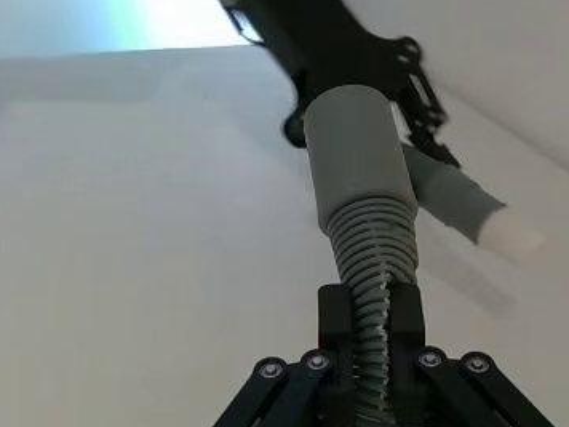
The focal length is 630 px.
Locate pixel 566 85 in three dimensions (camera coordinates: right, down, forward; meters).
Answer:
(0.279, -0.127, 0.599)

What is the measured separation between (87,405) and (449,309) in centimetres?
24.4

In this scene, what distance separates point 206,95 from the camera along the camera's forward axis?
670 mm

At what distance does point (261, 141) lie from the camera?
1.940 ft

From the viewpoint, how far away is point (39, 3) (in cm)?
106.5

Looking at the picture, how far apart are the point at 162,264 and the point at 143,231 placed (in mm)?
44

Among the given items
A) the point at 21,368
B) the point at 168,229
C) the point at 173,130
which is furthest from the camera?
the point at 173,130

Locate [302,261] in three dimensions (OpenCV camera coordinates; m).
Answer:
(0.014, 0.035, 0.455)

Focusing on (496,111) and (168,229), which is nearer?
(168,229)

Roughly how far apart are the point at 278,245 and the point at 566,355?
21.6 centimetres

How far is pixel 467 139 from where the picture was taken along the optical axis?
63.1 cm

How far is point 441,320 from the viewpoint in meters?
0.43

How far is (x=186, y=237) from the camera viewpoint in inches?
18.89

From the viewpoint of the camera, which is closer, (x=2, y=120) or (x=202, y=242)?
(x=202, y=242)

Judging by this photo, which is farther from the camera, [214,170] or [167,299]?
[214,170]

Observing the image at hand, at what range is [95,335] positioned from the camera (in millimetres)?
403

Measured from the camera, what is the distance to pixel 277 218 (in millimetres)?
496

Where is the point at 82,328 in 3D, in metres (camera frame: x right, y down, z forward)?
(-0.126, 0.073, 0.407)

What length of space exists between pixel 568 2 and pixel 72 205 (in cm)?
48.0

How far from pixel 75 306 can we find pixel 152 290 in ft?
0.16

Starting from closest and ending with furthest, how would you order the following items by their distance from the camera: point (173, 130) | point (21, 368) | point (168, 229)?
point (21, 368), point (168, 229), point (173, 130)

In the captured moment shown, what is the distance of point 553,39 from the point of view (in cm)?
60.1

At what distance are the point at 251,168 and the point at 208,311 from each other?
0.573 feet
